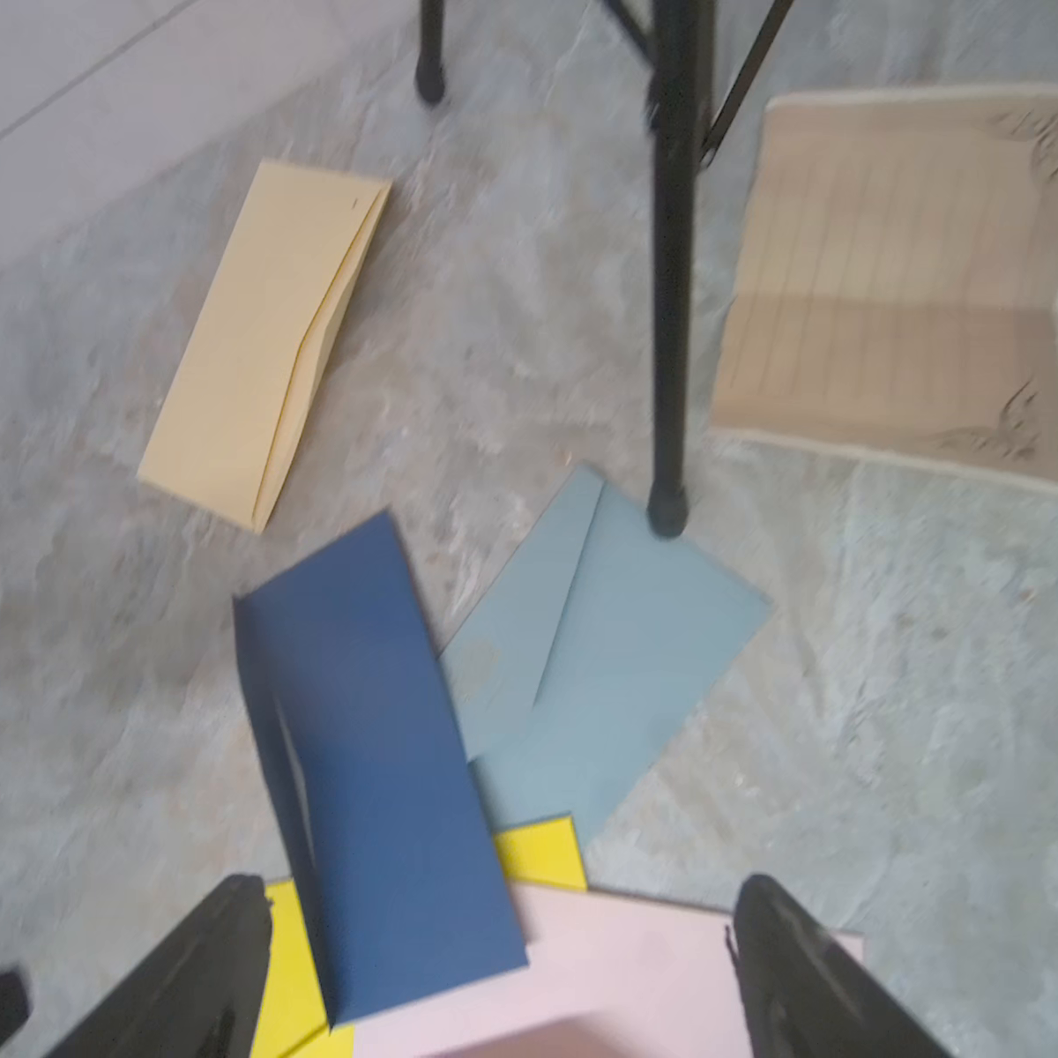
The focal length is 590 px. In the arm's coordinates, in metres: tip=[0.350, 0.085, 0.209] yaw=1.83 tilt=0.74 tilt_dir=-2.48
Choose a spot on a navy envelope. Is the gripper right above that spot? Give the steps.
Navy envelope: pixel (410, 916)
Where the gripper would land: (639, 767)
Offset right in the image ≈ -0.115 m
Offset up in the image ≈ -0.070 m
Image right, in the arm's axes = (cos(yaw), sin(yaw)) = (cos(1.83), sin(1.83)) = (-0.256, 0.967)
Image up, in the arm's axes = (-sin(yaw), cos(yaw)) = (-0.967, -0.256)
Move = offset right * image right + offset up * image up = -0.115 * (-0.256, 0.967) + (-0.070) * (-0.967, -0.256) = (0.097, -0.093) m
New position = tip + move = (0.350, 0.085) + (0.097, -0.093) = (0.447, -0.008) m
Distance to move = sqrt(0.097^2 + (-0.093)^2) = 0.134 m
Lined up (within 0.02 m)? 0.134 >= 0.02, so no
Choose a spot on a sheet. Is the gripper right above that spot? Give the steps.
Sheet: pixel (898, 339)
Where the gripper would land: (639, 767)
Offset right in the image ≈ 0.125 m
Offset up in the image ≈ 0.180 m
Image right, in the arm's axes = (cos(yaw), sin(yaw)) = (cos(1.83), sin(1.83)) = (-0.256, 0.967)
Image up, in the arm's axes = (-sin(yaw), cos(yaw)) = (-0.967, -0.256)
Move = offset right * image right + offset up * image up = 0.125 * (-0.256, 0.967) + 0.180 * (-0.967, -0.256) = (-0.206, 0.075) m
New position = tip + move = (0.350, 0.085) + (-0.206, 0.075) = (0.144, 0.160) m
Distance to move = sqrt((-0.206)^2 + 0.075^2) = 0.219 m
Lined up (within 0.02 m)? 0.219 >= 0.02, so no
